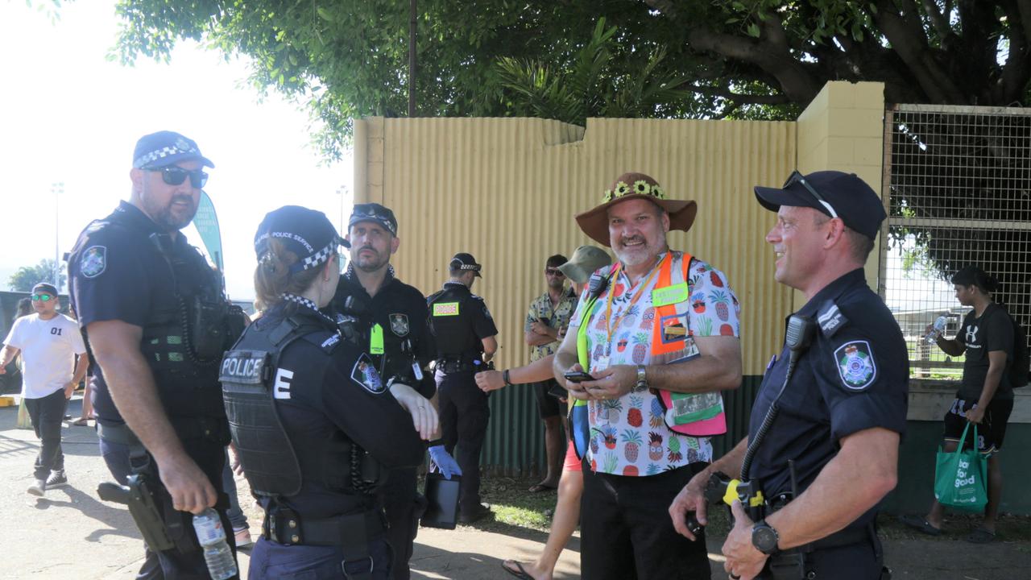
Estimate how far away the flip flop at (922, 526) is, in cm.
642.6
